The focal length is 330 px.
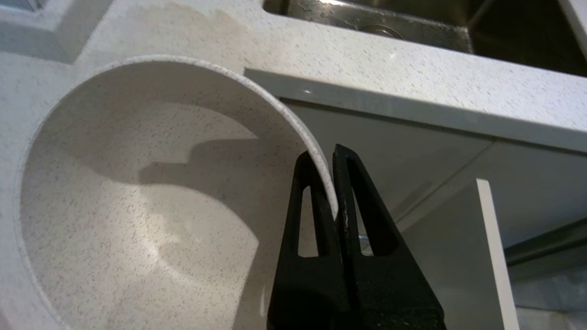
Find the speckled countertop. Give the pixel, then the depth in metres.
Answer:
(381, 62), 0.444 metres

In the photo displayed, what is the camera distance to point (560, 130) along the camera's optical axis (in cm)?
43.8

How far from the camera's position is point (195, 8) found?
18.70 inches

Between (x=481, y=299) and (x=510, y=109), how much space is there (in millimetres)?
253

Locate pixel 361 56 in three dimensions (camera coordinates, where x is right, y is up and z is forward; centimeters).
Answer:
(9.1, 14.8, 44.5)

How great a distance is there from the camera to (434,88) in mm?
432

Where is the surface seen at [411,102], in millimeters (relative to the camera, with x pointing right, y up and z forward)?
(153, 82, 423)

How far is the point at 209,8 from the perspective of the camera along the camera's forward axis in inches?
18.83

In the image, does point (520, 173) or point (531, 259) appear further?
point (531, 259)

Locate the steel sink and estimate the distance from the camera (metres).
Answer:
(430, 21), 0.837 metres

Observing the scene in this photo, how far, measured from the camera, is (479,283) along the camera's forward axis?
367 millimetres

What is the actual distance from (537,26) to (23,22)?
816 mm

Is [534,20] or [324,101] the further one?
[534,20]

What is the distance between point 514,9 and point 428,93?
0.48 meters

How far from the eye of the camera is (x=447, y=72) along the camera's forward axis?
448 millimetres

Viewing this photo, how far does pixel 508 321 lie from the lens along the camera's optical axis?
323 millimetres

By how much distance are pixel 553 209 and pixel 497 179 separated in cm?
18.8

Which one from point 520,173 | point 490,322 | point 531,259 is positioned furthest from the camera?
point 531,259

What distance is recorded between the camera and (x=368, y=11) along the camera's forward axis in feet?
2.72

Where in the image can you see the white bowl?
(146,201)
